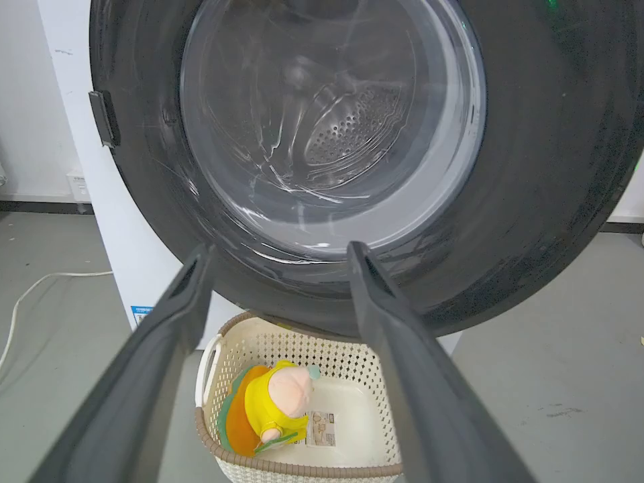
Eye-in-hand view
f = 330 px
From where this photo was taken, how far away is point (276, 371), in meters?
0.49 m
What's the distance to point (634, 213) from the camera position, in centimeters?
116 cm
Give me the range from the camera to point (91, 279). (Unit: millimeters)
792 mm
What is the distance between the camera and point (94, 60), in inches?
12 in
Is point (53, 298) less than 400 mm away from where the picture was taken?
no
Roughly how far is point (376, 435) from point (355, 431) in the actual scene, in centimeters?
3 cm
